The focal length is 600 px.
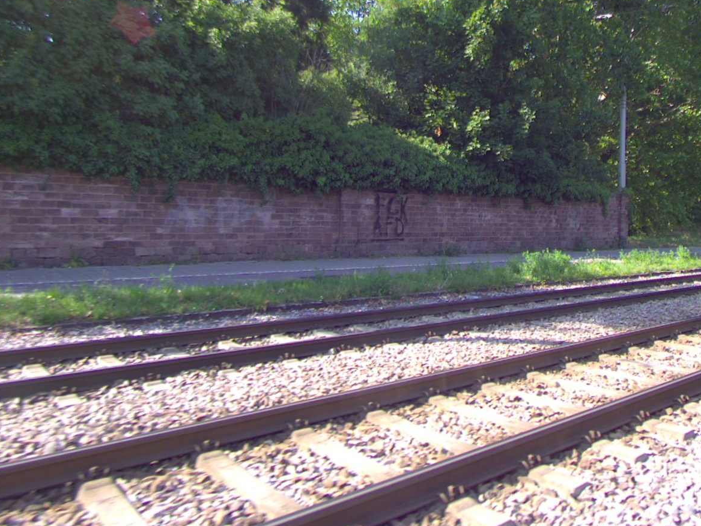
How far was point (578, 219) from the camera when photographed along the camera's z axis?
23352mm

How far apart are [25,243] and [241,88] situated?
5765mm

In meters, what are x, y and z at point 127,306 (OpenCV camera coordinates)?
(-3.02, 0.56, 8.50)

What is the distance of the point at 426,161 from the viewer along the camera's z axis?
17735 millimetres

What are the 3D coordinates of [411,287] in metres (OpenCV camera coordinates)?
(1.16, 0.44, 11.09)

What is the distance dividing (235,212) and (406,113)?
7.04 m

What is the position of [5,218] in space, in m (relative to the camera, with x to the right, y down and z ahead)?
(-6.87, -0.87, 12.54)

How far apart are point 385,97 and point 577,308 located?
1168cm

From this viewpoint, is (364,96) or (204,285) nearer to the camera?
(204,285)

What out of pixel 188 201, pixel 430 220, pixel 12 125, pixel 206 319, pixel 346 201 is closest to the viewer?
pixel 206 319

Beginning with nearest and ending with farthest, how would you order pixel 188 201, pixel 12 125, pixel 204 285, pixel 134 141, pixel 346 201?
1. pixel 204 285
2. pixel 12 125
3. pixel 134 141
4. pixel 188 201
5. pixel 346 201

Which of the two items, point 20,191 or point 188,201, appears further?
point 188,201

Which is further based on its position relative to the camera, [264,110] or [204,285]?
[264,110]

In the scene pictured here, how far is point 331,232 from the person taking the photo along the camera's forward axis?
16854mm

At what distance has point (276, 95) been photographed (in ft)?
51.4

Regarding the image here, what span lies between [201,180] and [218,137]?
3.53 feet

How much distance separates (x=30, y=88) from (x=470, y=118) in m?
12.6

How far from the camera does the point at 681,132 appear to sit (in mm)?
35209

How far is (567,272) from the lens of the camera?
46.0 ft

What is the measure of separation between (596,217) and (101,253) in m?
19.0

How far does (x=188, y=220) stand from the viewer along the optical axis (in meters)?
14.6

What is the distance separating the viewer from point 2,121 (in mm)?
12079

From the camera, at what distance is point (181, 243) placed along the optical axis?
573 inches
